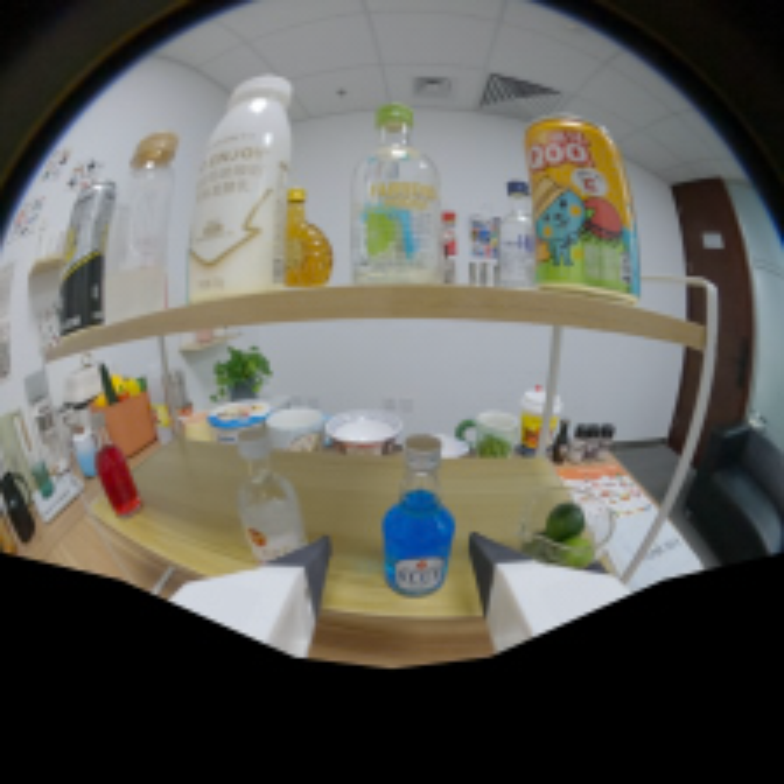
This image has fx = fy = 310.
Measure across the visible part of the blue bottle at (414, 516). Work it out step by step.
Physical size ≈ 3.5 cm
Edge pixels: (386, 516), (453, 516)
Apparent size = 453 - 386 = 67 px
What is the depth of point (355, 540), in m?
0.205
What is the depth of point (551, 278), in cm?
11.1
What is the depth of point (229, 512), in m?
0.223
